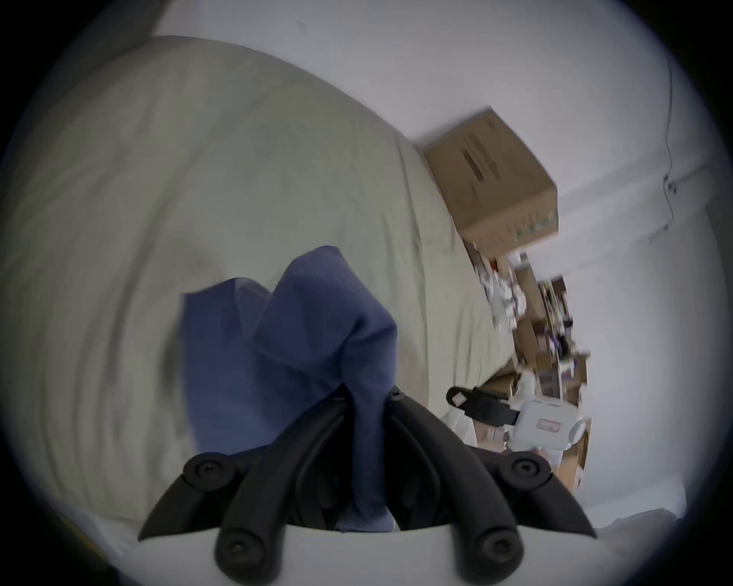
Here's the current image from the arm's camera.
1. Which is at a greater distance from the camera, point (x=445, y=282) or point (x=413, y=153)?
point (x=413, y=153)
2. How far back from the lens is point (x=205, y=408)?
around 5.9 inches
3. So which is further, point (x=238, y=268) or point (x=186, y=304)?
point (x=238, y=268)
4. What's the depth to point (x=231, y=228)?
around 9.1 inches
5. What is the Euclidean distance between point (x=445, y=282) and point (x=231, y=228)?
around 22.2 inches
